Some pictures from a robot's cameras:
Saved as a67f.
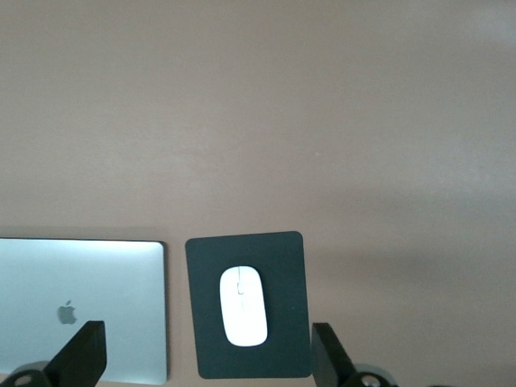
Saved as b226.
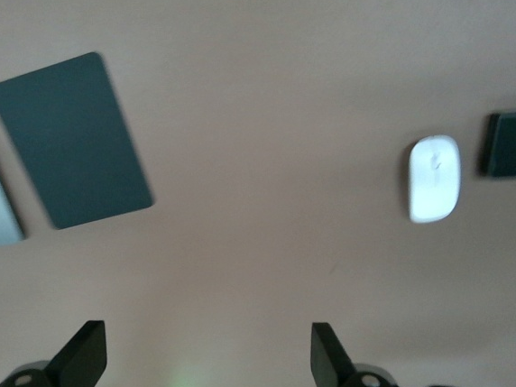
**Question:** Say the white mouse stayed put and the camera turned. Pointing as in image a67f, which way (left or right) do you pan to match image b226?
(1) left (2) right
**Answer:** (1)

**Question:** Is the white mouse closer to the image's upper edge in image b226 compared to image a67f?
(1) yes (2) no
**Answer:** (1)

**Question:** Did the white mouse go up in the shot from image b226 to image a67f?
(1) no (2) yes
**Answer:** (1)

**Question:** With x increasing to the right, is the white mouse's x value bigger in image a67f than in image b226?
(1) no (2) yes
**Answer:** (1)

